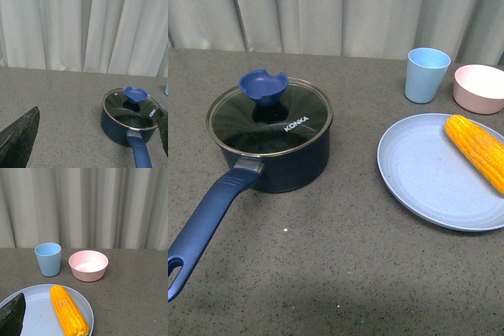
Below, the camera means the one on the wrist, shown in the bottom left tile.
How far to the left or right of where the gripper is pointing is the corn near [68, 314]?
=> It comes to 40 millimetres left.
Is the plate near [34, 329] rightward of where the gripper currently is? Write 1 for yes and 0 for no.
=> 0
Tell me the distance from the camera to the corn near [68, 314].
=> 384 millimetres or so.
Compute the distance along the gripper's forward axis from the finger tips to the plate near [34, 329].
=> Approximately 195 millimetres.
